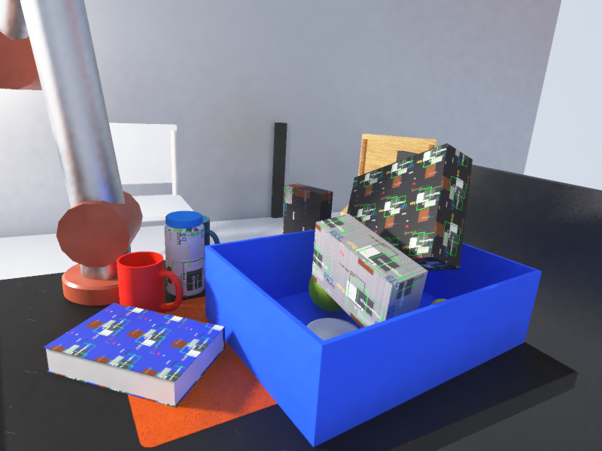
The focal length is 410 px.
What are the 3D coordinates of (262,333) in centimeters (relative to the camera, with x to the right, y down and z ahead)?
(-4.5, 12.8, 49.2)

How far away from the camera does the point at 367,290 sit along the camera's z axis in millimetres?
524

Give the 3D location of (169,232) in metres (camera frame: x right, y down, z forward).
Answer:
(-0.216, 0.012, 0.680)

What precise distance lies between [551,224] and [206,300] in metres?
0.62

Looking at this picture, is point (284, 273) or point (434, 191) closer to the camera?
point (434, 191)

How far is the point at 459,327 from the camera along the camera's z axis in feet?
1.70

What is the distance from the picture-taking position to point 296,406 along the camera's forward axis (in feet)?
1.46

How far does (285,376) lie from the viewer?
45.7 centimetres

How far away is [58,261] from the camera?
8.218ft

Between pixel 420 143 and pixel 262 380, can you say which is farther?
pixel 420 143

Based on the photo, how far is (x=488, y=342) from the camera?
575 mm

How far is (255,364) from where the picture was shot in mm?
521

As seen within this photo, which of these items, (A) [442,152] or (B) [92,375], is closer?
(B) [92,375]

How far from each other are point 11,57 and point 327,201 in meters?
0.56

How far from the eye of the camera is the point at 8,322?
61.3 cm

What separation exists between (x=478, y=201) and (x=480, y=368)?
41.6cm

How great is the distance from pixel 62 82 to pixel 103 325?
349 mm
